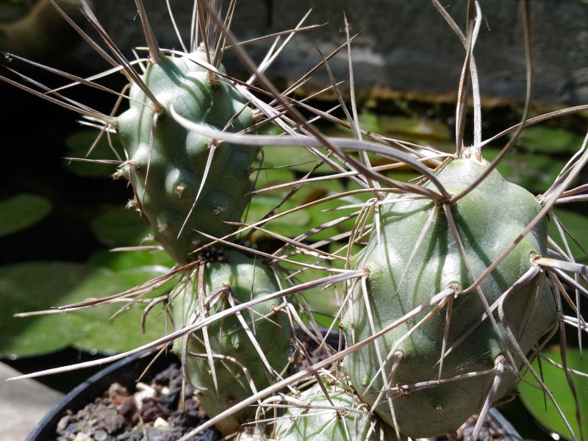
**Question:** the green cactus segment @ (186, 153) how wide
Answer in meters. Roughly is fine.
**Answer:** approximately 0.03 metres

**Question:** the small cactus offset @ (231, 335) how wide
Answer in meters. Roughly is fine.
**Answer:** approximately 0.03 metres

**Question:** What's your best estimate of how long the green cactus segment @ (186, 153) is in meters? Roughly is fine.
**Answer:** approximately 0.05 metres

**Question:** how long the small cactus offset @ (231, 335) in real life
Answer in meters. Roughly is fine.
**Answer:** approximately 0.05 metres

